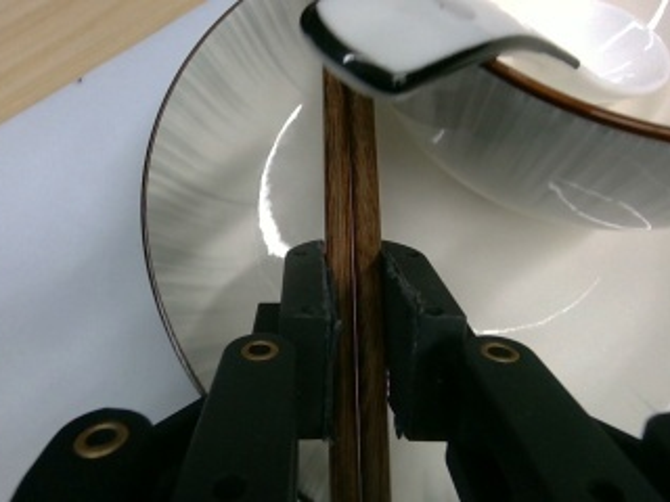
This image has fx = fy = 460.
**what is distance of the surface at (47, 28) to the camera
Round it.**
~8 inches

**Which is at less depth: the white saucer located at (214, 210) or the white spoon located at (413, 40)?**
the white spoon

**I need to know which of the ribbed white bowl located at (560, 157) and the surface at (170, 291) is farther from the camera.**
the surface at (170, 291)

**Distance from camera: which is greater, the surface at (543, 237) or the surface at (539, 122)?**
the surface at (543, 237)

